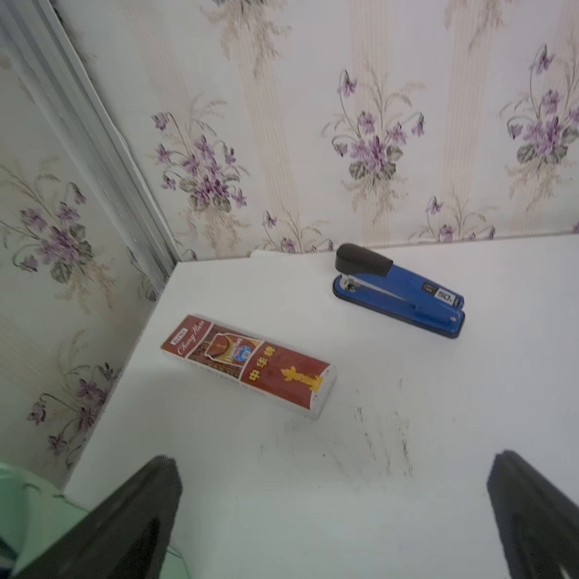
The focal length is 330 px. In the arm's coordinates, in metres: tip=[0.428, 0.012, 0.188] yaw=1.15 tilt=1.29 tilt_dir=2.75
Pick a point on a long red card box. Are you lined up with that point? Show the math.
Long red card box: at (249, 367)
Spot straight below the gripper: (364, 575)
Error right in the picture ~ -0.107 m
Error up in the picture ~ 0.153 m
Picture right, in the arm's axes = (cos(yaw), sin(yaw)) = (cos(1.15), sin(1.15)) = (0.408, 0.913)
Picture up, in the arm's axes = (-sin(yaw), cos(yaw)) = (-0.913, 0.408)
Move = error right * picture right + error up * picture up = -0.107 * (0.408, 0.913) + 0.153 * (-0.913, 0.408) = (-0.183, -0.035) m
New position = tip + move = (0.428, 0.012) + (-0.183, -0.035) = (0.245, -0.023) m
Distance to move = sqrt((-0.183)**2 + (-0.035)**2) = 0.186 m
Lined up (within 0.02 m)? 0.186 >= 0.02, so no
